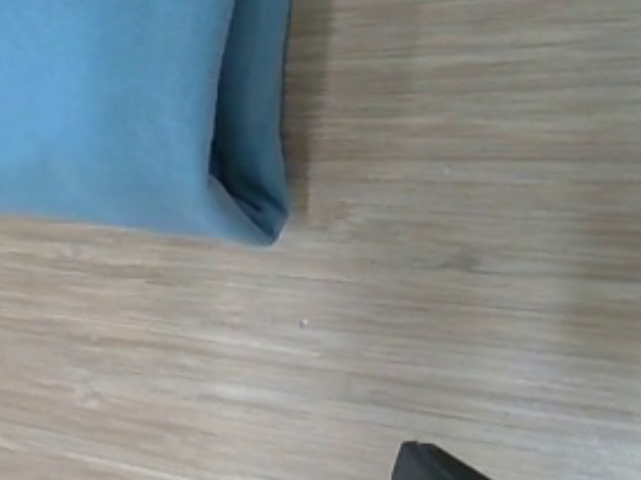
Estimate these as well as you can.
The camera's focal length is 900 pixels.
The depth at the spot at (x=147, y=376) is 0.287 meters.
Measured from the camera, the closer of the spot at (x=10, y=232) and the spot at (x=257, y=88) is the spot at (x=257, y=88).
The spot at (x=470, y=46) lies at roughly 0.236 meters from the camera.
When the spot at (x=207, y=142) and the spot at (x=268, y=424) are compared by distance to the camera, the closer is the spot at (x=207, y=142).
The spot at (x=138, y=435) lies at roughly 0.291 meters from the camera.
